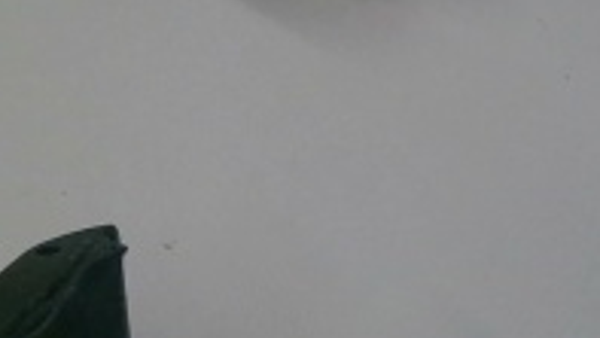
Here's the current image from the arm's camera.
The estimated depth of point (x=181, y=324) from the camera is 15.4 cm.
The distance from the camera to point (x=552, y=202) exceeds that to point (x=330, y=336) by 5.0 cm.
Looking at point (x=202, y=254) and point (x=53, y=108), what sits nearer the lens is point (x=202, y=254).
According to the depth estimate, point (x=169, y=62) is 23.3 cm from the camera.
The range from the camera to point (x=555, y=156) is 22.5 cm.
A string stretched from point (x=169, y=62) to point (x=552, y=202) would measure 13.6 cm.
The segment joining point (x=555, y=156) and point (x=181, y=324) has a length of 14.3 cm.
